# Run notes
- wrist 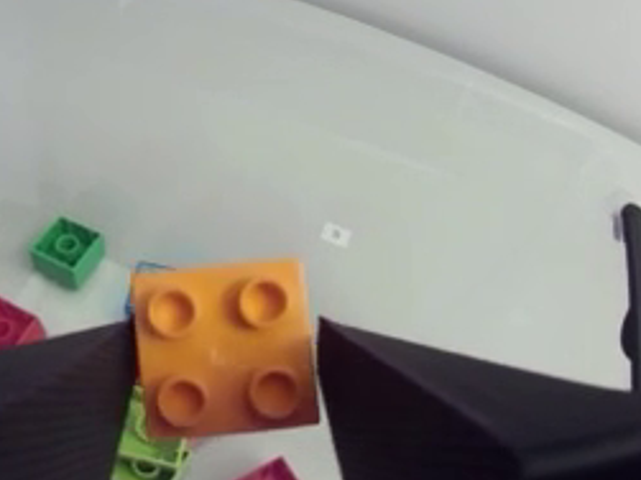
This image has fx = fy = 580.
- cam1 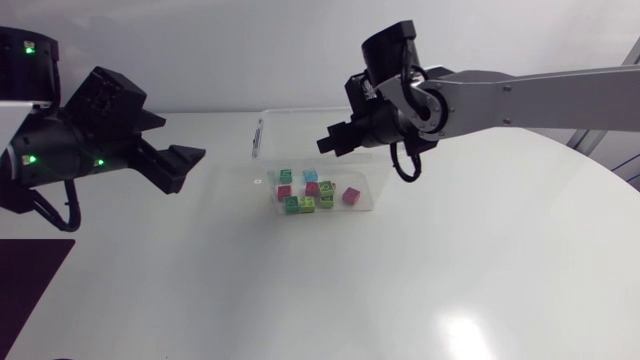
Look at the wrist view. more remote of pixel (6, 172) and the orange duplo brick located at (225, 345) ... pixel (6, 172)
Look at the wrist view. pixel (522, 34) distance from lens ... 52 cm
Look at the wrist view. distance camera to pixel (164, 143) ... 40 cm
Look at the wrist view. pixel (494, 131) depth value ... 21 cm
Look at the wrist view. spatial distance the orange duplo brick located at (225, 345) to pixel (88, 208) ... 26 cm
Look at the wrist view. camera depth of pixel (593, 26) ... 48 cm
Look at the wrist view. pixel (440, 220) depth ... 41 cm
